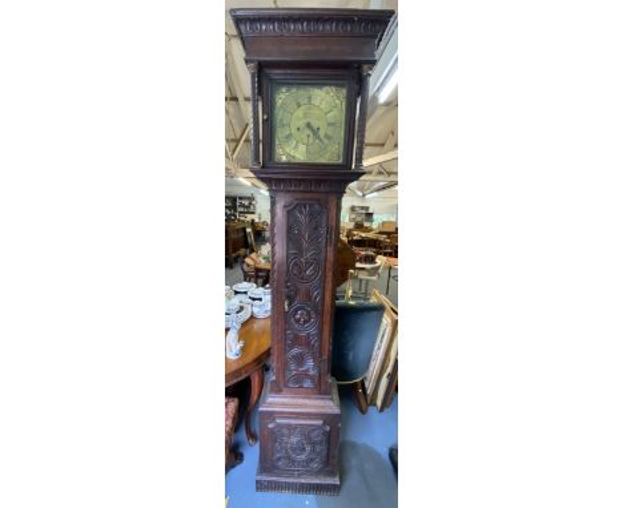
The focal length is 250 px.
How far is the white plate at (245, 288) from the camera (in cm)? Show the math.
Endpoints: (232, 287), (256, 286)
Actual size ≈ 17.4 cm
Apparent size = √((256 - 232)² + (287 - 286)²) = 24 px
Depth = focal length × actual size / apparent size = 250 × 17.4 / 24 = 181.2 cm
